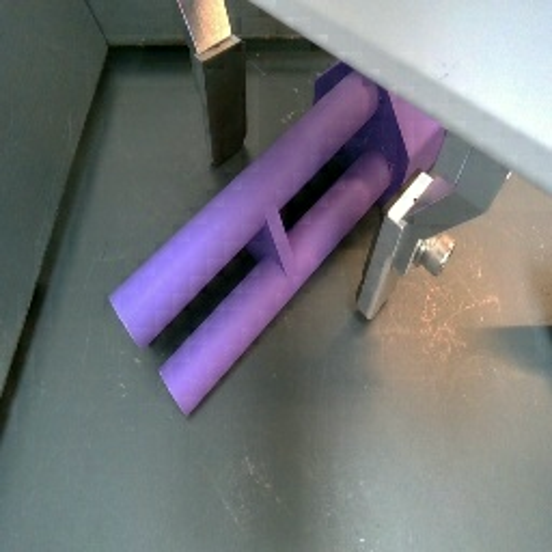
<question>What is the distance between the camera and the lobes near column 259, row 249, in cm?</question>
<answer>13.2</answer>
<question>depth of the surface at column 475, row 307
(Unit: cm)</question>
<answer>13.7</answer>
<question>How far is the surface at column 369, row 287 from where the picture was taken, in cm?</question>
<answer>13.2</answer>
<question>If I'm looking through this camera, how far away is the surface at column 436, row 54, in cm?</question>
<answer>6.1</answer>
